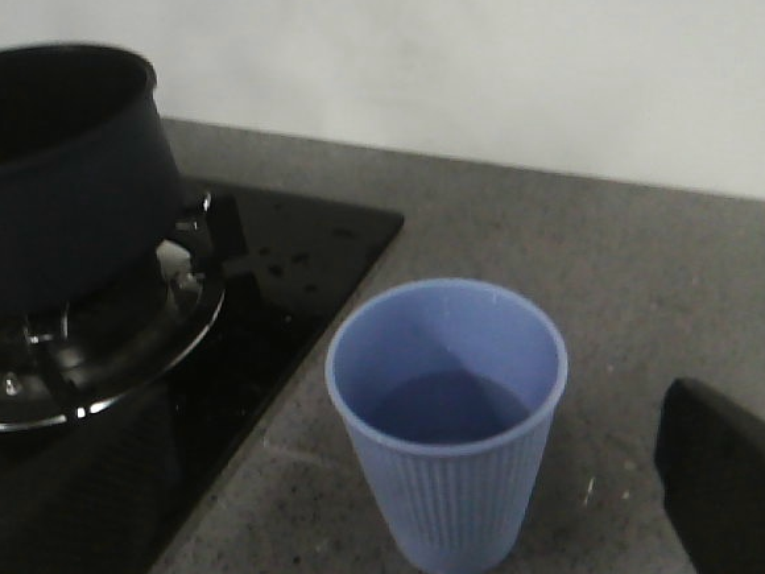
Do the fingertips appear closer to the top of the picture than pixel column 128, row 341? no
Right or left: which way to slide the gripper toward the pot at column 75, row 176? left
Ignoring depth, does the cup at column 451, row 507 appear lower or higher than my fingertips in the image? lower
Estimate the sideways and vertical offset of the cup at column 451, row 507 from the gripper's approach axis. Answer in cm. right: 1.0 / down: 8.1
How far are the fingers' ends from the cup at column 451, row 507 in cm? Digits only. 10.8
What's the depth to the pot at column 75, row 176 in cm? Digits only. 28.9
